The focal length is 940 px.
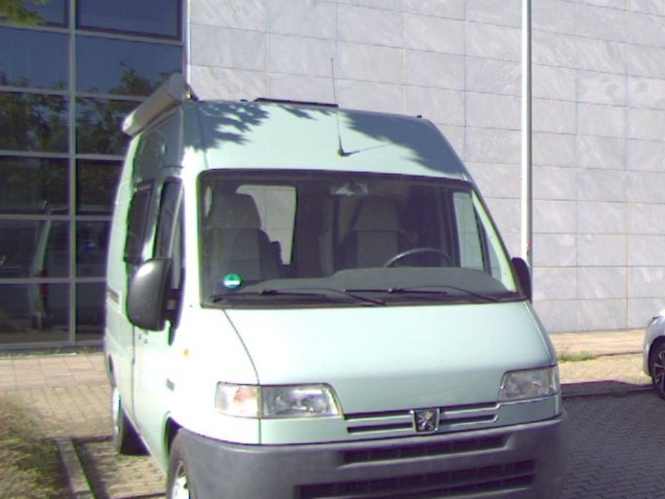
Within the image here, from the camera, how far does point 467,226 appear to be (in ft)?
18.4

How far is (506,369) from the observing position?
4.66 meters

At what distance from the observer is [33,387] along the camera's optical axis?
1075cm

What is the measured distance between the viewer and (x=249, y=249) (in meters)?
6.21

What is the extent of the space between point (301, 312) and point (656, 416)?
4.85m

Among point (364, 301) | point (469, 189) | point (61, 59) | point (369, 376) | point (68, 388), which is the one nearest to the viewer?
point (369, 376)

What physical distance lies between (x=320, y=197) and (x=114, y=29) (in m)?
9.32

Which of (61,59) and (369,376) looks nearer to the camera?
(369,376)

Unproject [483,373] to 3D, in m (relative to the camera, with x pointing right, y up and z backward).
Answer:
(0.72, -0.57, -4.48)

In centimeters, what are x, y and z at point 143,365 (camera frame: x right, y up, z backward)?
(-97, -59, -540)

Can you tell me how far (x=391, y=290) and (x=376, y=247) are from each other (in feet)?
5.40

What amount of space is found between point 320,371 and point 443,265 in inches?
53.0

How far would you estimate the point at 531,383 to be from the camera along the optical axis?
15.0 ft

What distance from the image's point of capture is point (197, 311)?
15.1 feet

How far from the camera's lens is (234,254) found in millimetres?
6164

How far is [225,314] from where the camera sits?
4.53 m

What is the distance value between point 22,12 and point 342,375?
408 centimetres

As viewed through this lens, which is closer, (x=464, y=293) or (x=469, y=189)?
(x=464, y=293)

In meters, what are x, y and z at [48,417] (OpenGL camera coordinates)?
(-2.22, -1.31, -8.36)

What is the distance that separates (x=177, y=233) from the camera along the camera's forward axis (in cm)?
497

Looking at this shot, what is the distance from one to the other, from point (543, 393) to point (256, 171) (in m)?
2.02

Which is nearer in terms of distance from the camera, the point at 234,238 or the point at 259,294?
the point at 259,294

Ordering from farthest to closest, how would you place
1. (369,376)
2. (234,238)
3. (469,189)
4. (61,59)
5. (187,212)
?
(61,59) > (234,238) > (469,189) > (187,212) > (369,376)
